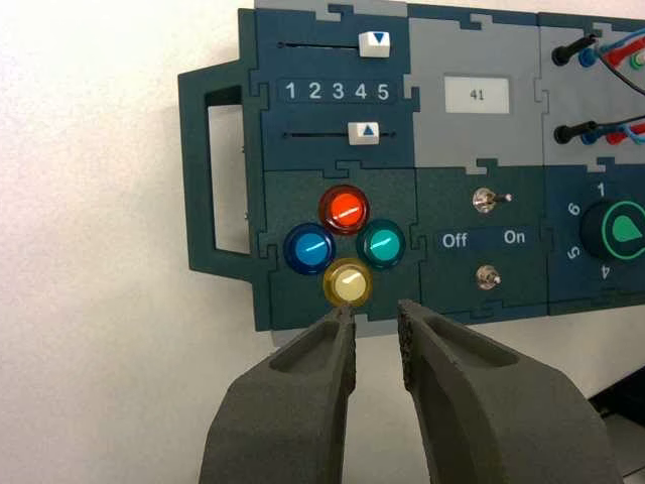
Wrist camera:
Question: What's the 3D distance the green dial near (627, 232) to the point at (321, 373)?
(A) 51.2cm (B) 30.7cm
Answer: (B)

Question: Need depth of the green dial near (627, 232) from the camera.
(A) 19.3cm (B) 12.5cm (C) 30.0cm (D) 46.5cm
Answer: (C)

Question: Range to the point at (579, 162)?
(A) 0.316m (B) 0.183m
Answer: (A)

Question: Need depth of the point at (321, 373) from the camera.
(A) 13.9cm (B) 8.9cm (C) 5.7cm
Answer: (B)

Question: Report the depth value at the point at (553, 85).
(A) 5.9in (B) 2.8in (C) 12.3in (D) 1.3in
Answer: (C)

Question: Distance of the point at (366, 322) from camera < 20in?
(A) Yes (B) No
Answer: (A)

